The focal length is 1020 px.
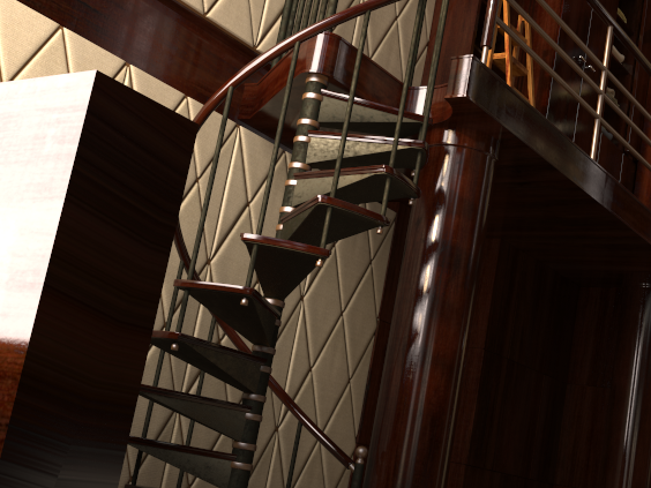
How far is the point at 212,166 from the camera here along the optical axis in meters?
3.34

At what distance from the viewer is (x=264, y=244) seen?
320 centimetres

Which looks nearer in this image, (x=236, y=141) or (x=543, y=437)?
(x=236, y=141)

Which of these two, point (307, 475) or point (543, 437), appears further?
point (543, 437)

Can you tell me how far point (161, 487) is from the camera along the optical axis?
3948mm

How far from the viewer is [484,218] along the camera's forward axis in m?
3.95

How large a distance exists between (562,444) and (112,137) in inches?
177

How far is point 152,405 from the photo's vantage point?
12.2 feet

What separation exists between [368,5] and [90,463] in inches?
73.6

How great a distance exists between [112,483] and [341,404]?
2.66m

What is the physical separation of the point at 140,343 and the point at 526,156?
231 centimetres

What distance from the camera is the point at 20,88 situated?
2.32 m

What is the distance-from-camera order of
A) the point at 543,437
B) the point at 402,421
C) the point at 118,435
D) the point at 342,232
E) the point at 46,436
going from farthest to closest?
the point at 543,437
the point at 402,421
the point at 342,232
the point at 118,435
the point at 46,436

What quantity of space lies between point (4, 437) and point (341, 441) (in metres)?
2.94

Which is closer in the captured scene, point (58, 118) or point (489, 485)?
point (58, 118)

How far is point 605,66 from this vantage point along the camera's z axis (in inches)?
185

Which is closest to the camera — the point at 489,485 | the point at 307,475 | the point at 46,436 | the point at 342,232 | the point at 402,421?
the point at 46,436

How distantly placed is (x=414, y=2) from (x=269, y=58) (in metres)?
2.09

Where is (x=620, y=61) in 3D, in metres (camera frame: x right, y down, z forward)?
(1.87, -1.16, 6.42)

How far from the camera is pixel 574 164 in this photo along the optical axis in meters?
4.35

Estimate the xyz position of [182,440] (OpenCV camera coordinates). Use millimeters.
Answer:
(-557, 770, 4038)

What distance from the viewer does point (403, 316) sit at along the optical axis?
386 centimetres

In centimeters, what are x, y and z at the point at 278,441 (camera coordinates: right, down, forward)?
(-20, 86, 448)
